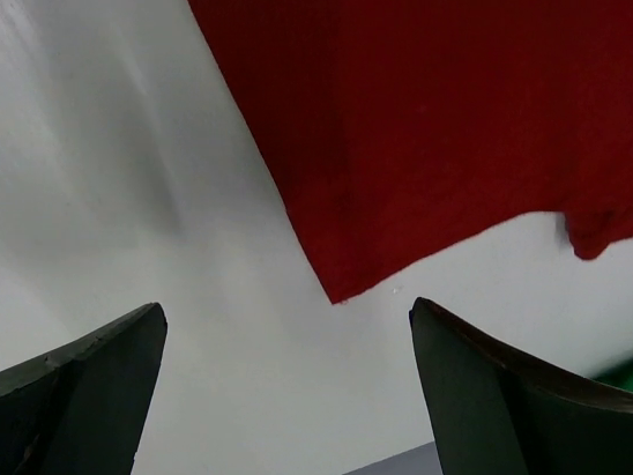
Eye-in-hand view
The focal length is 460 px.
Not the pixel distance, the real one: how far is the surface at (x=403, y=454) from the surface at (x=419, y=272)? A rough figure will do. 0.24 m
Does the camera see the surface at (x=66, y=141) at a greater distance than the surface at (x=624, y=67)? nope
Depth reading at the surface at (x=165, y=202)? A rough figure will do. 0.16 m
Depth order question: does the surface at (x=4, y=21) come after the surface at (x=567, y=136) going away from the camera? nope
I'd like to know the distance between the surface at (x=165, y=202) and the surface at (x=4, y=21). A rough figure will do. 0.07 m
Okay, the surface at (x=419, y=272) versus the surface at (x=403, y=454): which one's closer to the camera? the surface at (x=419, y=272)
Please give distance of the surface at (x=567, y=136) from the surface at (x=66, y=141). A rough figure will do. 0.18 m
